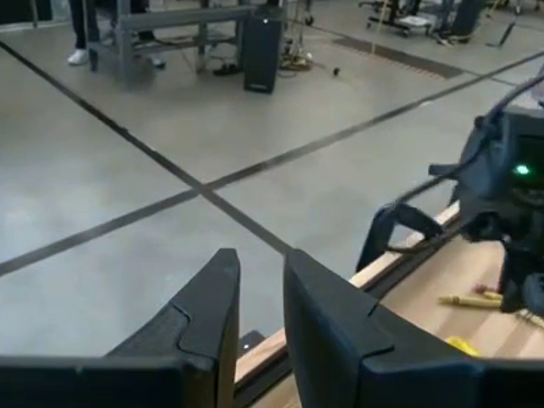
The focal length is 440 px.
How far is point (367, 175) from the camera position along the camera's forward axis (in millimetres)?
2691

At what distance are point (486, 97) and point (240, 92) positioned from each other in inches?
84.67

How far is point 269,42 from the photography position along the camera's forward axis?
139.36 inches

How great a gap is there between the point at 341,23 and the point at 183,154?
399.5cm

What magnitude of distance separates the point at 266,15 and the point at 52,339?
2.969 metres

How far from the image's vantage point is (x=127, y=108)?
3103 mm

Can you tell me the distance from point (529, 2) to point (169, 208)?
584.0cm

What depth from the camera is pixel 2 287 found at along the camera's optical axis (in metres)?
1.563

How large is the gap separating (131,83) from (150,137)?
1.005 m

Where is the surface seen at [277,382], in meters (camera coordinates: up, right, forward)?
(-0.173, 0.004, 0.434)

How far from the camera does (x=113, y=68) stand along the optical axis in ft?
12.398

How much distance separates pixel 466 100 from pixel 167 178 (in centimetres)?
280.5

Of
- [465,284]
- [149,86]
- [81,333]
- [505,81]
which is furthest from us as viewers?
[505,81]

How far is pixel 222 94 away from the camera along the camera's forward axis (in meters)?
3.525

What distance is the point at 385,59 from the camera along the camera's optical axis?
15.654ft

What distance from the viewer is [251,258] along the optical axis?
191.4 centimetres

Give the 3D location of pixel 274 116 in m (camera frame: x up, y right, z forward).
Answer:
(0.647, 0.011, 3.281)

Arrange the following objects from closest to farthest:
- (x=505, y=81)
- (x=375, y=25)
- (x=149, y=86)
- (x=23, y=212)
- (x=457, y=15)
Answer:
(x=23, y=212), (x=149, y=86), (x=505, y=81), (x=457, y=15), (x=375, y=25)

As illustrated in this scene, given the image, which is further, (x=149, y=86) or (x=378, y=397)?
(x=149, y=86)

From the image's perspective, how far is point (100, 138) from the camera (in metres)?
2.667

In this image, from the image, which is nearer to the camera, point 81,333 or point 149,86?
point 81,333

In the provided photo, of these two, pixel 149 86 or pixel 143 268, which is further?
pixel 149 86

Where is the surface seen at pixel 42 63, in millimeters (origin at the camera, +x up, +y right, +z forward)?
(1259, -2050, 3713)
